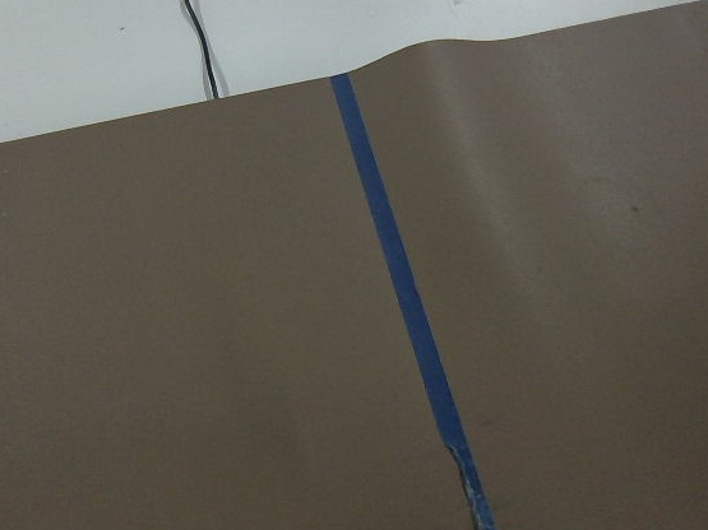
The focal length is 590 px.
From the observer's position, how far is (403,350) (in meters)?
0.267

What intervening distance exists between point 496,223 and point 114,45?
0.343m

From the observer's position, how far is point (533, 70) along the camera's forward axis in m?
0.324

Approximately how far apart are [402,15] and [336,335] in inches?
12.33

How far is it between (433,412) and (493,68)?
18.8 centimetres

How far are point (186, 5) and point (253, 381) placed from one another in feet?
1.143

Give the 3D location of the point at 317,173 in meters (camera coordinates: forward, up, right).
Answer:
(0.300, 0.046, -0.019)

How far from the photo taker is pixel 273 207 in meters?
0.292

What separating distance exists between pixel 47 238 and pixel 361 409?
0.172m

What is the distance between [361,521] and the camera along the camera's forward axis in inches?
9.52

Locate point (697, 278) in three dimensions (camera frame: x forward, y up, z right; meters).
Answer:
(0.281, -0.006, 0.161)

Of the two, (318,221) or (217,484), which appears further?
(318,221)

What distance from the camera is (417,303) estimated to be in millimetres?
275

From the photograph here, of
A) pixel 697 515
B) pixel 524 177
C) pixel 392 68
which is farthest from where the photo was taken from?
pixel 392 68

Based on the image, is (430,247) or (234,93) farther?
(234,93)

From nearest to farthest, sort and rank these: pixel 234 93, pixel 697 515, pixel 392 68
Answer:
1. pixel 697 515
2. pixel 392 68
3. pixel 234 93

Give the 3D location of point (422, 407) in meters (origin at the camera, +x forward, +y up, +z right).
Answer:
(0.258, -0.061, 0.030)

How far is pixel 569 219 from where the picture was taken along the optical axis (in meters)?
0.292

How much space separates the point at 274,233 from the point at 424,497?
136 mm

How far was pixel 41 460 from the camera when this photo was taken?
248mm

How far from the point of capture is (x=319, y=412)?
10.13 inches

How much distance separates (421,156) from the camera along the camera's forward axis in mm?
303

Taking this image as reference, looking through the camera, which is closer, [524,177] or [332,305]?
[332,305]
